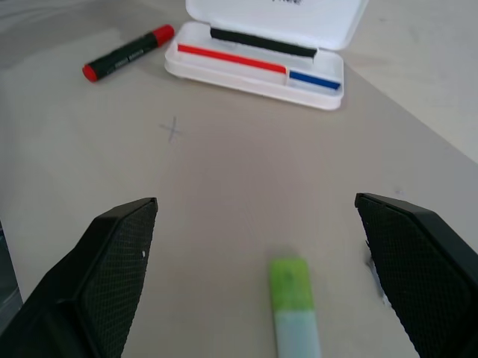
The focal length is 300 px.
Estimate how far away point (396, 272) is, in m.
0.077
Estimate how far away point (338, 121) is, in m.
0.306
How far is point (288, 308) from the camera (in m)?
0.195
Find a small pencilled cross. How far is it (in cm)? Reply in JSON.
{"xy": [173, 130], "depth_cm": 27.8}
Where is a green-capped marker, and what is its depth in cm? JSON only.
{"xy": [291, 291], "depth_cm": 20.1}
